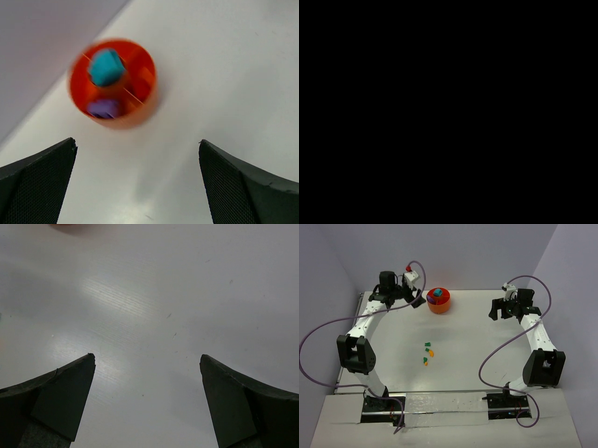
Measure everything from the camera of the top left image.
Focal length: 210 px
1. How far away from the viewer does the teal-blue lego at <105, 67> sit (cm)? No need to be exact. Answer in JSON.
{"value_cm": 30}
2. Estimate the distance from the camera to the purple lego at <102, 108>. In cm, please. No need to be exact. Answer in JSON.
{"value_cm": 32}
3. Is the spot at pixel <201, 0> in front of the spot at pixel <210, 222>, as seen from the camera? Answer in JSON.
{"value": false}
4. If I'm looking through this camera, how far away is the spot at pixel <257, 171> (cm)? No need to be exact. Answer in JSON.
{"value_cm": 9}
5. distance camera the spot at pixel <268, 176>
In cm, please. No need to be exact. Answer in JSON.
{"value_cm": 9}
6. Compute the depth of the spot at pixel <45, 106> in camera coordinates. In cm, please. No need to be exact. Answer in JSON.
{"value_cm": 42}
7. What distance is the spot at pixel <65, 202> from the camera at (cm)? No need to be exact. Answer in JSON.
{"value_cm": 36}
